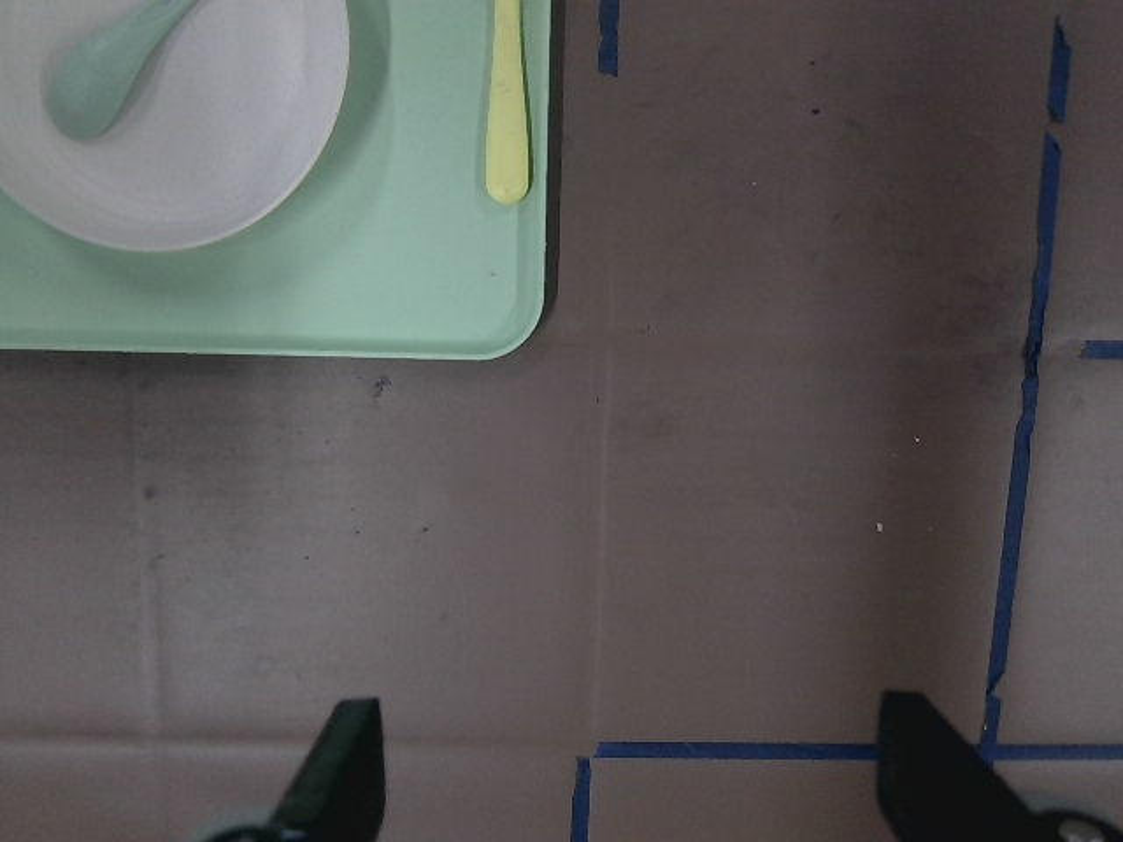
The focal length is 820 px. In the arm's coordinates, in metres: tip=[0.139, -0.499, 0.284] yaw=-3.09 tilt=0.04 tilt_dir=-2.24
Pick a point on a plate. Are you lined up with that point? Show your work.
Plate: at (223, 127)
Spot straight below the gripper: (574, 484)
Error right in the image ~ -0.174 m
Error up in the image ~ 0.191 m
Image right, in the arm's axes = (cos(yaw), sin(yaw)) = (cos(-3.09), sin(-3.09)) = (-0.999, -0.052)
Image up, in the arm's axes = (-sin(yaw), cos(yaw)) = (0.052, -0.999)
Move = error right * image right + error up * image up = -0.174 * (-0.999, -0.052) + 0.191 * (0.052, -0.999) = (0.184, -0.182) m
New position = tip + move = (0.139, -0.499) + (0.184, -0.182) = (0.323, -0.681) m
Distance to move = sqrt(0.184**2 + (-0.182)**2) = 0.259 m
Lined up (within 0.02 m)? 0.259 >= 0.02, so no
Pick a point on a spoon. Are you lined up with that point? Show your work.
Spoon: at (99, 69)
Spot straight below the gripper: (574, 484)
Error right in the image ~ -0.234 m
Error up in the image ~ 0.220 m
Image right, in the arm's axes = (cos(yaw), sin(yaw)) = (cos(-3.09), sin(-3.09)) = (-0.999, -0.052)
Image up, in the arm's axes = (-sin(yaw), cos(yaw)) = (0.052, -0.999)
Move = error right * image right + error up * image up = -0.234 * (-0.999, -0.052) + 0.220 * (0.052, -0.999) = (0.245, -0.208) m
New position = tip + move = (0.139, -0.499) + (0.245, -0.208) = (0.384, -0.707) m
Distance to move = sqrt(0.245**2 + (-0.208)**2) = 0.321 m
Lined up (within 0.02 m)? 0.321 >= 0.02, so no
